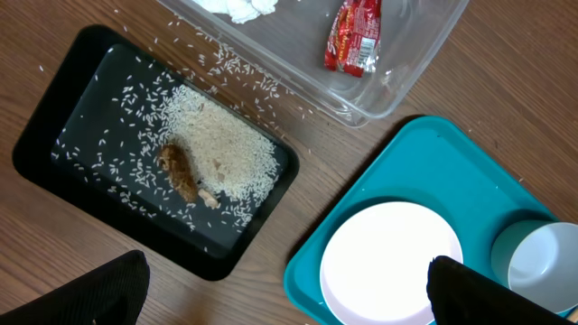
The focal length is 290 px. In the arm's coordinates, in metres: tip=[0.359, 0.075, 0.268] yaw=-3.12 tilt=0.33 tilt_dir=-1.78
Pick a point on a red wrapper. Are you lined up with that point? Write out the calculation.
Red wrapper: at (354, 36)
Where the gripper would land: (273, 161)
Error right in the image ≈ 0.088 m
Error up in the image ≈ 0.142 m
Image right, in the arm's axes = (cos(yaw), sin(yaw)) = (cos(-3.12), sin(-3.12)) = (-1.000, -0.022)
Image up, in the arm's axes = (-sin(yaw), cos(yaw)) = (0.022, -1.000)
Move = error right × image right + error up × image up = 0.088 × (-1.000, -0.022) + 0.142 × (0.022, -1.000) = (-0.085, -0.144) m
Goal = tip + move = (0.359, 0.075) + (-0.085, -0.144) = (0.274, -0.069) m
Length of the move = √((-0.085)² + (-0.144)²) = 0.167 m
Lined up (within 0.02 m)? 0.167 ≥ 0.02, so no
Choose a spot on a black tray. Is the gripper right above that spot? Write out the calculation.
Black tray: at (77, 109)
Where the gripper would land: (273, 161)
Error right in the image ≈ -0.229 m
Error up in the image ≈ 0.061 m
Image right, in the arm's axes = (cos(yaw), sin(yaw)) = (cos(-3.12), sin(-3.12)) = (-1.000, -0.022)
Image up, in the arm's axes = (-sin(yaw), cos(yaw)) = (0.022, -1.000)
Move = error right × image right + error up × image up = -0.229 × (-1.000, -0.022) + 0.061 × (0.022, -1.000) = (0.230, -0.056) m
Goal = tip + move = (0.359, 0.075) + (0.230, -0.056) = (0.589, 0.019) m
Length of the move = √(0.230² + (-0.056)²) = 0.237 m
Lined up (within 0.02 m)? 0.237 ≥ 0.02, so no
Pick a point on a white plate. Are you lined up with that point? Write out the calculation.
White plate: at (384, 246)
Where the gripper would land: (273, 161)
Error right in the image ≈ 0.147 m
Error up in the image ≈ -0.114 m
Image right, in the arm's axes = (cos(yaw), sin(yaw)) = (cos(-3.12), sin(-3.12)) = (-1.000, -0.022)
Image up, in the arm's axes = (-sin(yaw), cos(yaw)) = (0.022, -1.000)
Move = error right × image right + error up × image up = 0.147 × (-1.000, -0.022) + (-0.114) × (0.022, -1.000) = (-0.150, 0.111) m
Goal = tip + move = (0.359, 0.075) + (-0.150, 0.111) = (0.209, 0.186) m
Length of the move = √((-0.150)² + 0.111²) = 0.187 m
Lined up (within 0.02 m)? 0.187 ≥ 0.02, so no
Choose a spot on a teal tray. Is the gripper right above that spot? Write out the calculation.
Teal tray: at (432, 171)
Where the gripper would land: (273, 161)
Error right in the image ≈ 0.205 m
Error up in the image ≈ -0.012 m
Image right, in the arm's axes = (cos(yaw), sin(yaw)) = (cos(-3.12), sin(-3.12)) = (-1.000, -0.022)
Image up, in the arm's axes = (-sin(yaw), cos(yaw)) = (0.022, -1.000)
Move = error right × image right + error up × image up = 0.205 × (-1.000, -0.022) + (-0.012) × (0.022, -1.000) = (-0.205, 0.007) m
Goal = tip + move = (0.359, 0.075) + (-0.205, 0.007) = (0.154, 0.082) m
Length of the move = √((-0.205)² + 0.007²) = 0.205 m
Lined up (within 0.02 m)? 0.205 ≥ 0.02, so no
